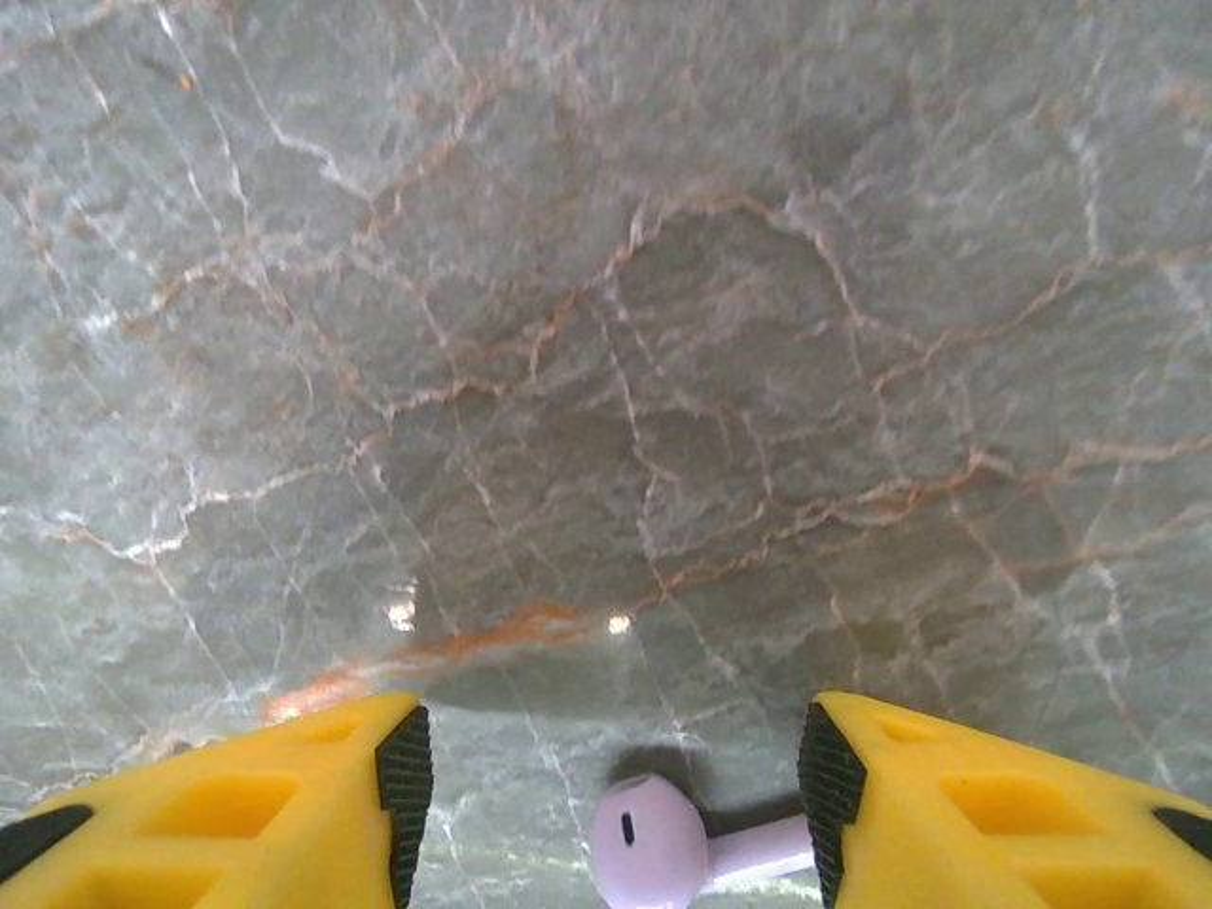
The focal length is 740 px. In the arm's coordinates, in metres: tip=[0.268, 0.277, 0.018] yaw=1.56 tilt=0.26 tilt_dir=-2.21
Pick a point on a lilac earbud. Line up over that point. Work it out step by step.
Lilac earbud: at (654, 860)
Going straight down, the gripper lands at: (621, 710)
Offset right in the picture ≈ 0.005 m
Offset up in the picture ≈ -0.018 m
Picture right, in the arm's axes = (cos(yaw), sin(yaw)) = (cos(1.56), sin(1.56)) = (0.011, 1.000)
Picture up, in the arm's axes = (-sin(yaw), cos(yaw)) = (-1.000, 0.011)
Move = offset right · picture right + offset up · picture up = 0.005 · (0.011, 1.000) + (-0.018) · (-1.000, 0.011) = (0.018, 0.005) m
Goal = tip + move = (0.268, 0.277) + (0.018, 0.005) = (0.286, 0.282) m
Length of the move = √(0.018² + 0.005²) = 0.019 m
Lined up already (within 0.02 m)? 0.019 < 0.02, so yes
